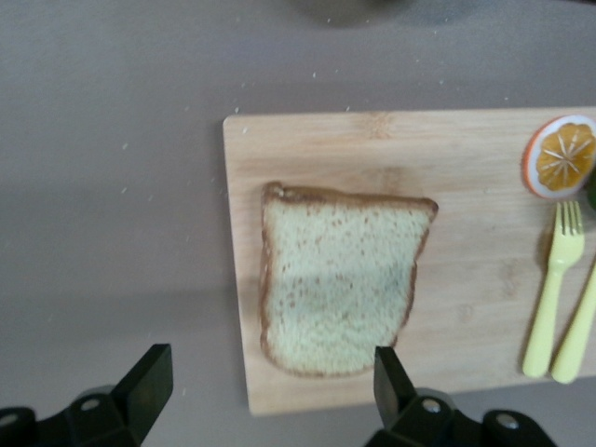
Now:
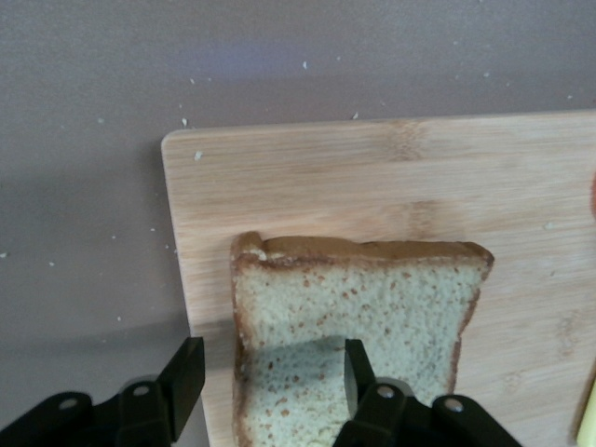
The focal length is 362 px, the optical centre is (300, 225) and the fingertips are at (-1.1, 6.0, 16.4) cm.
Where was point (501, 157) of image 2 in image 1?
[448, 139]
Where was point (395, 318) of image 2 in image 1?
[367, 243]
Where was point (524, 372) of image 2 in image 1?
[476, 305]
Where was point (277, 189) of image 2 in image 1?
[292, 154]
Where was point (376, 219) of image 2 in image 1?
[359, 178]
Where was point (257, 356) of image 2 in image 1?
[275, 261]
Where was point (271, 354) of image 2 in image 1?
[284, 260]
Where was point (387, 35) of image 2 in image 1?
[370, 56]
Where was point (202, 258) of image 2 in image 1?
[244, 197]
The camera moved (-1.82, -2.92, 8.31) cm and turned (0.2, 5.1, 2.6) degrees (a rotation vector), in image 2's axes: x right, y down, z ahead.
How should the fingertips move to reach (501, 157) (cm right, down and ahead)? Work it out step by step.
Match in image 1: (448, 139)
Lens distortion: small
Without the rotation = (448, 139) rotated by (-0.2, -5.1, -2.6) degrees = (408, 137)
Disparity in x = 408 - 501 = -93 px
Pixels from centre = 408 - 300 = 108 px
Depth = (focal length · move right - pixels from centre · move ahead) / disparity = (362 · (-1.82) - 108 · 8.31) / (-93) = (-658.84 - 897.48) / (-93) = -1556.32 / (-93) = 16.7 cm
Right of the camera = (x - centre x) · depth / focal length = (501 - 300) · 16.7 / 362 = 9.3 cm
Down from the camera = (y - centre y) · depth / focal length = (157 - 225) · 16.7 / 362 = -3.1 cm
From the fingertips = (right, down, depth) - fingertips = (9.3, -3.1, 16.7) - (-1.1, 6.0, 16.4) = (10.4, -9.1, 0.3) cm
Between the fingers? no
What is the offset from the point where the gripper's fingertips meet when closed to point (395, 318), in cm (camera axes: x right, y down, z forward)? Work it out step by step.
Match in image 1: (367, 243)
Lens distortion: small
Without the rotation = (367, 243) rotated by (-0.2, -5.1, -2.6) degrees = (335, 242)
Disparity in y = 242 - 318 = -76 px
Pixels from centre = 242 - 225 = 17 px
Depth = (focal length · move down - pixels from centre · move ahead) / disparity = (362 · (-2.92) - 17 · 8.31) / (-76) = (-1057.04 - 141.27) / (-76) = -1198.31 / (-76) = 15.8 cm
Right of the camera = (x - centre x) · depth / focal length = (395 - 300) · 15.8 / 362 = 4.1 cm
Down from the camera = (y - centre y) · depth / focal length = (318 - 225) · 15.8 / 362 = 4.1 cm
From the fingertips = (right, down, depth) - fingertips = (4.1, 4.1, 15.8) - (-1.1, 6.0, 16.4) = (5.2, -1.9, -0.6) cm
Between the fingers? no
